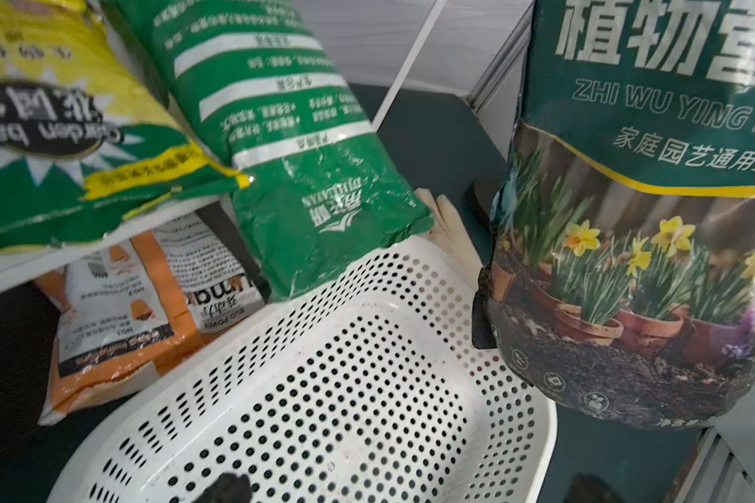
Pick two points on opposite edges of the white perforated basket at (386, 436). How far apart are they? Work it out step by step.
Actual size ≈ 33.4 cm
Edges: (88, 437), (554, 437)
Size in the image = 554 - 88 = 466 px
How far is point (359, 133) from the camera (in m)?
0.240
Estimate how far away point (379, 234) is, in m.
0.236
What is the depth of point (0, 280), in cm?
14.6
